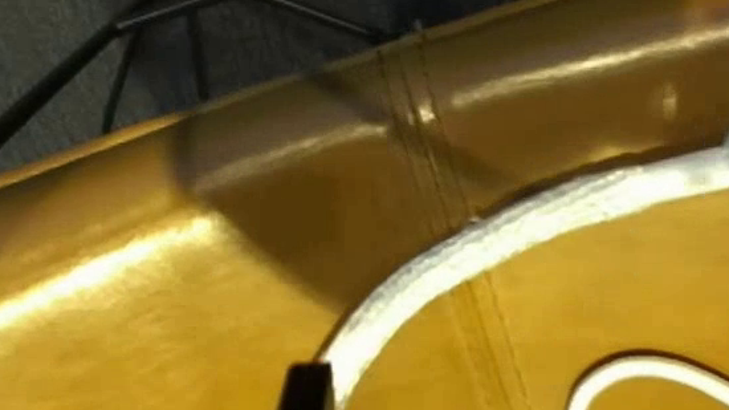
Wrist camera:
Query: What's the 3D distance the tan leather chair seat at (x=112, y=374) to point (x=379, y=53)?
Result: Approximately 125 millimetres.
Query: How far does the tan leather chair seat at (x=112, y=374) lie from the point of view of this shot?
Result: Approximately 297 millimetres.
Query: 100 millimetres: is point (x=260, y=332) farther than that from the camera? Yes or no?
Result: Yes.
Query: Point (x=379, y=53) — depth?
Result: Approximately 288 millimetres.
Query: the camera and point (x=711, y=284) less than 100 millimetres apart? Yes or no?
Result: No.
Query: Checking: how far is point (x=207, y=191) from my camera right now?
Result: Approximately 283 millimetres.
Query: Checking: how far is point (x=180, y=242) from my camera right now?
Result: Approximately 285 millimetres.
